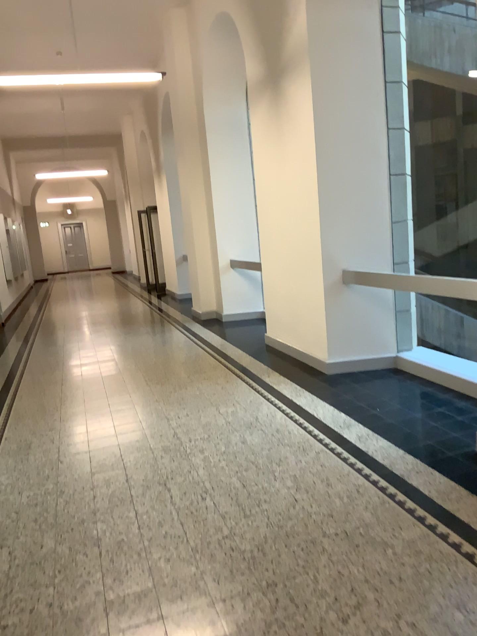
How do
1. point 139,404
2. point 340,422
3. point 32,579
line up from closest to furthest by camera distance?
point 32,579 → point 340,422 → point 139,404

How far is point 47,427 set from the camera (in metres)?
4.23

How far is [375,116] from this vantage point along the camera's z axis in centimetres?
455

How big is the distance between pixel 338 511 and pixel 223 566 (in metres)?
0.66

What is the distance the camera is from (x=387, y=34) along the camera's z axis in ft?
14.5

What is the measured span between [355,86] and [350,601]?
3.99m

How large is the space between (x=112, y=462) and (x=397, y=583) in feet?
6.55

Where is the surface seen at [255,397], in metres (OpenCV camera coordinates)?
(0.14, 0.69, 4.47)

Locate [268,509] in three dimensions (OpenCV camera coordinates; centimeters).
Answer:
(15, 98, 269)

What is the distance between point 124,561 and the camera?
238cm

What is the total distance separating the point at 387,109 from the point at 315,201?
3.18ft

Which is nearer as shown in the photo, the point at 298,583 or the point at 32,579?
the point at 298,583

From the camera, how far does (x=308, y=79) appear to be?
4543 mm

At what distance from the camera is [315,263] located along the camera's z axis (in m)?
4.78

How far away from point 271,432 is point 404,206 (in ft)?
7.98

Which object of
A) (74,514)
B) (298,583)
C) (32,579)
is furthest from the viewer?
(74,514)

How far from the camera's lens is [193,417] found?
4117mm

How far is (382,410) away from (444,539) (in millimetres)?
1594

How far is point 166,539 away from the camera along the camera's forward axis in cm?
251

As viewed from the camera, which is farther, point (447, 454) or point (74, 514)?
point (447, 454)

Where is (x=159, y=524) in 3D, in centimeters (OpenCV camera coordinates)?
(-40, 104, 265)

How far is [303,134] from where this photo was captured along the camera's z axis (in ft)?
15.8
